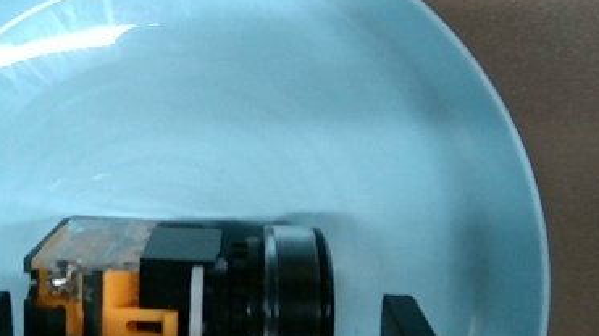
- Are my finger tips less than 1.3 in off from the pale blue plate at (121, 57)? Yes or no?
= No.
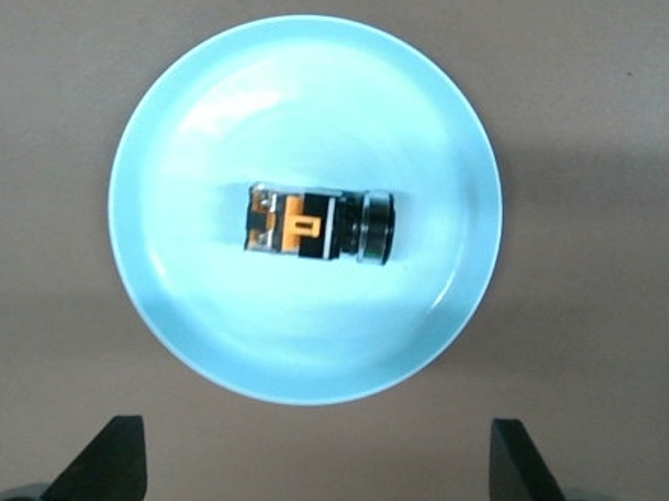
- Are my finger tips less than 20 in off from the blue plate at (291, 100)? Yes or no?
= Yes.
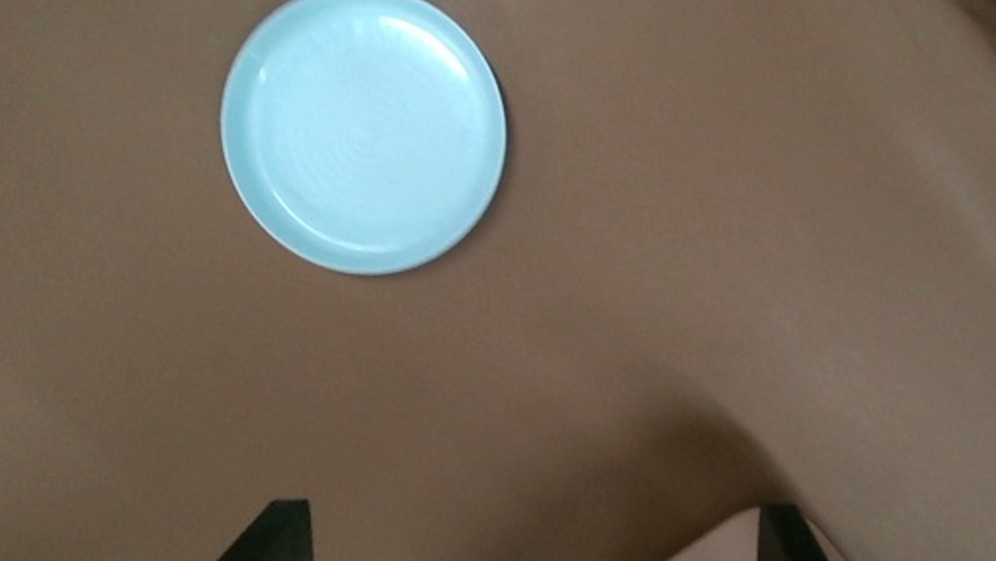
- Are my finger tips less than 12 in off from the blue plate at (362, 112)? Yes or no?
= No.
